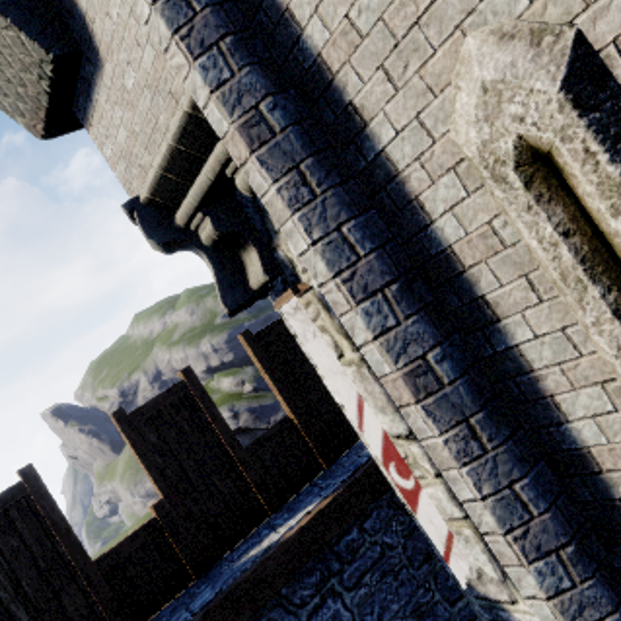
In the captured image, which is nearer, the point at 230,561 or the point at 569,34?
the point at 569,34

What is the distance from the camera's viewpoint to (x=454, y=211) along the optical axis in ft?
12.4

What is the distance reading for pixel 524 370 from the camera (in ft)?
13.1

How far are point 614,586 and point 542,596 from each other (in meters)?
0.45

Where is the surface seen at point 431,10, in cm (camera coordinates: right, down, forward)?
(64, -160, 325)

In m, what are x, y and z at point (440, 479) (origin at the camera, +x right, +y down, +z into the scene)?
(1.10, 1.41, 5.32)

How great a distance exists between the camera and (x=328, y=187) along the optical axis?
4000 millimetres

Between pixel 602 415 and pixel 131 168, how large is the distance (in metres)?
4.39

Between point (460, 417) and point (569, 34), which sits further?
point (460, 417)

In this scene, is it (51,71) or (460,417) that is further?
(51,71)

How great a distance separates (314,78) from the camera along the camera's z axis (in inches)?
162

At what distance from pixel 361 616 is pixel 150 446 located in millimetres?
2914

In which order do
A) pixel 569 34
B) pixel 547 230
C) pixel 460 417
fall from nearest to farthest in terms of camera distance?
pixel 569 34
pixel 547 230
pixel 460 417

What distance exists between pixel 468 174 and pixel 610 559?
2.67 metres

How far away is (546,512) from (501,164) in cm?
220

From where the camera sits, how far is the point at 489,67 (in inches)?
119

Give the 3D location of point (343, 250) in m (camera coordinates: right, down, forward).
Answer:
(0.21, -0.40, 4.03)

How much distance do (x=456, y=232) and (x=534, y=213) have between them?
0.68 m

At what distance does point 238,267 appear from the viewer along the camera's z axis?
579cm

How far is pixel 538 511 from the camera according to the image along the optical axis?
397 cm

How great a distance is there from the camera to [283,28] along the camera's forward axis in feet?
13.4

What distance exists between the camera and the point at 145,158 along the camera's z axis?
5429mm

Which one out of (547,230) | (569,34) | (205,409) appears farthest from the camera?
(205,409)
